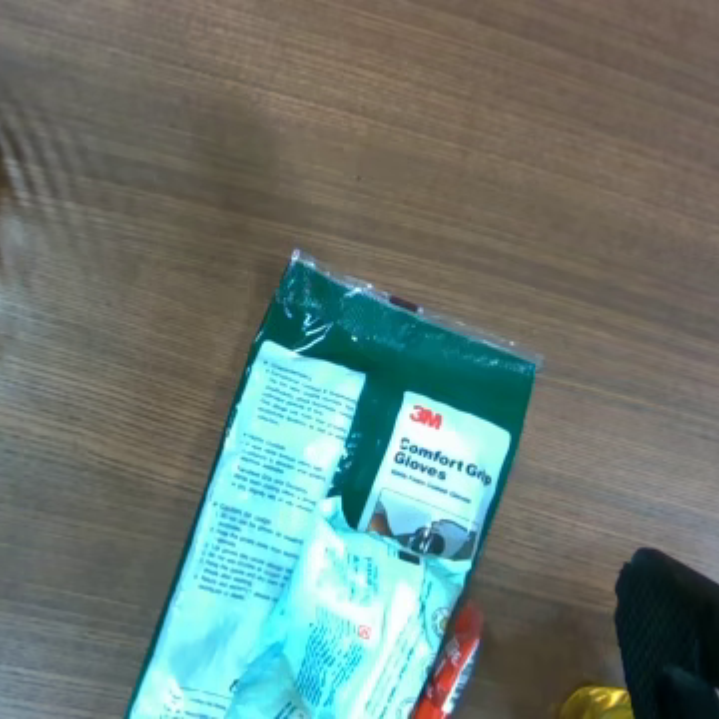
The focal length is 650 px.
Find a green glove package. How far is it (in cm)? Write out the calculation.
Pixel: (374, 422)
Edges: (210, 483), (467, 570)
Span in pixels = √((467 - 210)² + (570 - 483)²) = 271 px
Actual span ≈ 12.4 cm
Distance = focal length × actual span / span in pixels = 650 × 12.4 / 271 = 29.7 cm
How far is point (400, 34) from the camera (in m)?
0.347
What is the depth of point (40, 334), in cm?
30.2
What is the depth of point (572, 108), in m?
0.355
